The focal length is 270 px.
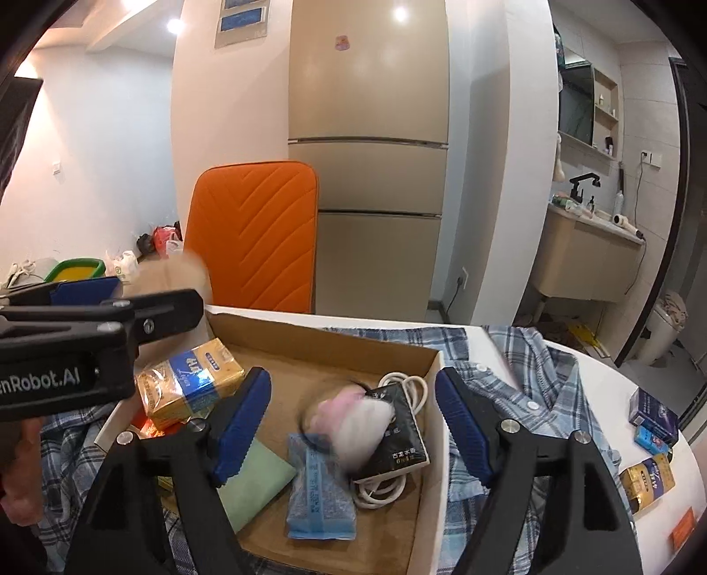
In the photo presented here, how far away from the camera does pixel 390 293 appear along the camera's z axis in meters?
1.027

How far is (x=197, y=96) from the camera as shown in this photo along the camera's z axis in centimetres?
101.9

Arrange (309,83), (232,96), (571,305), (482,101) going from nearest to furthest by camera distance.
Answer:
1. (309,83)
2. (482,101)
3. (232,96)
4. (571,305)

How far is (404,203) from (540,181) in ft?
1.893

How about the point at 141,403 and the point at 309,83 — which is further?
the point at 309,83

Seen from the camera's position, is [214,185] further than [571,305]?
No

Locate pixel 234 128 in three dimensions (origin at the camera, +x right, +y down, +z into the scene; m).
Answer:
(-0.630, -0.901, 1.140)

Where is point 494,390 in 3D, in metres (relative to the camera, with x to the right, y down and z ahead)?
(0.137, 0.089, 0.226)

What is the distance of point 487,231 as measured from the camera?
1.002 meters

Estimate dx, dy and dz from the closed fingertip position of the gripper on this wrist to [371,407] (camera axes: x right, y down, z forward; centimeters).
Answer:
(1.0, 2.8, 2.3)

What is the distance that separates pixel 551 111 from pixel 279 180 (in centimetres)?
104.5

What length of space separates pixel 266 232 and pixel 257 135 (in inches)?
41.00

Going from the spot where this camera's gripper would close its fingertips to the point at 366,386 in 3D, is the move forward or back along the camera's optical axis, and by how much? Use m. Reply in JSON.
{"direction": "forward", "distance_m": 0.100}

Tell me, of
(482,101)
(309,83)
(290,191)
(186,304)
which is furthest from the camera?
(482,101)

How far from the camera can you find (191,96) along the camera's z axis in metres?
1.013

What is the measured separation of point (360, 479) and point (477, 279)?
1.116 metres

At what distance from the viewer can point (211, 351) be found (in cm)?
20.1

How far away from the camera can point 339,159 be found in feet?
2.561

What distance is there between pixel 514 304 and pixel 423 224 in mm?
618

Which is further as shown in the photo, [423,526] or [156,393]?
[156,393]

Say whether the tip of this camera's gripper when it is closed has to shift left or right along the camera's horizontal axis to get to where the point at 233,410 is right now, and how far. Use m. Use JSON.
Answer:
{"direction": "left", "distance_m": 0.041}

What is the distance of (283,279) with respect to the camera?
491mm

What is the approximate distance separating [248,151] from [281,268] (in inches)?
43.44

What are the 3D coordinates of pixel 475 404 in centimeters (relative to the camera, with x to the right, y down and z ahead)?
(4.3, 3.7, 8.3)

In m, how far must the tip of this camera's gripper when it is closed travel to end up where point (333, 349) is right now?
0.112

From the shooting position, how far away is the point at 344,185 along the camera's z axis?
0.826 m

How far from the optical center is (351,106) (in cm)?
68.7
